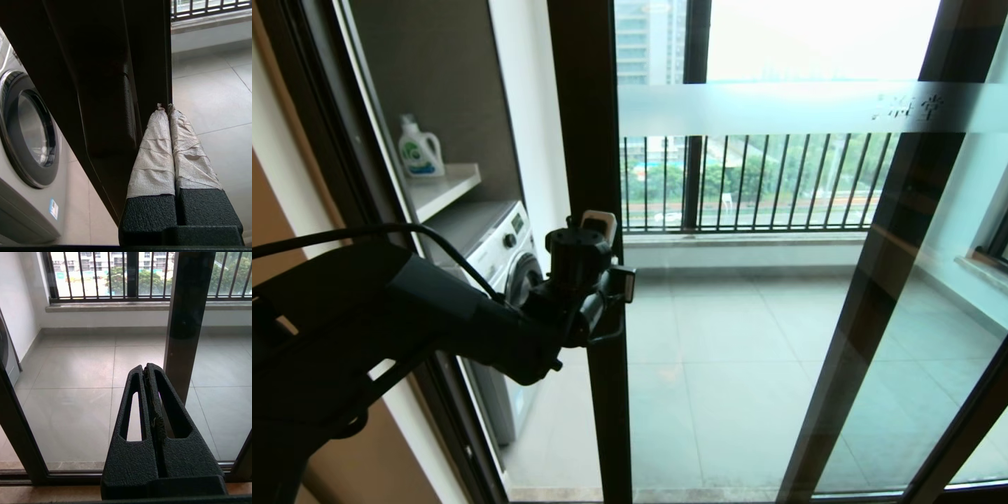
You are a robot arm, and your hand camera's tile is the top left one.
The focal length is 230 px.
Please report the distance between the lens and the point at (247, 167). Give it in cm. approx. 122.6 cm
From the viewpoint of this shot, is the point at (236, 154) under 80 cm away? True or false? false
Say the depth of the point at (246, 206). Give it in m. approx. 1.099 m
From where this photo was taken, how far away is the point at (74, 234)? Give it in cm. approx. 110.7 cm
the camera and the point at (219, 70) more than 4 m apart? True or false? false
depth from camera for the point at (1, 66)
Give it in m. approx. 0.806 m
